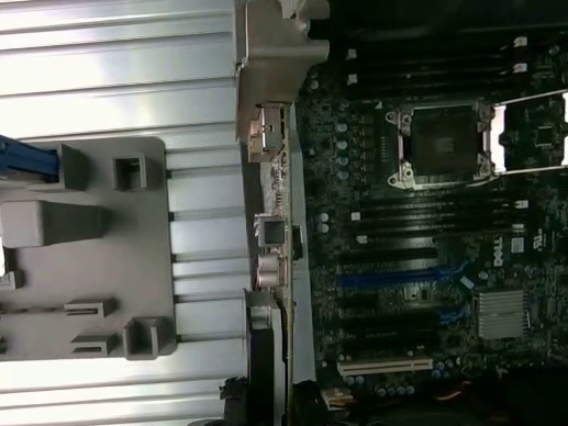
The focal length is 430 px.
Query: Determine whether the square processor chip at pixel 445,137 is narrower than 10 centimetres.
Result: yes
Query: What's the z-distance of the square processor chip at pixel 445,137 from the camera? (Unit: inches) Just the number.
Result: 15.1
